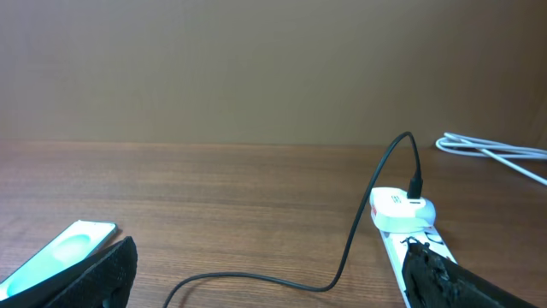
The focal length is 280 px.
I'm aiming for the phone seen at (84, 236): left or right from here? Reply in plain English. In the photo, the phone seen at (84, 236) is found to the left of the gripper.
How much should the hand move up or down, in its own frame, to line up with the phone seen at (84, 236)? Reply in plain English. The gripper's vertical error to the phone seen at (84, 236), expressed in its own frame, is 0.178 meters down.
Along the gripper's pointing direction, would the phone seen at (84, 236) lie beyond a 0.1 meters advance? Yes.
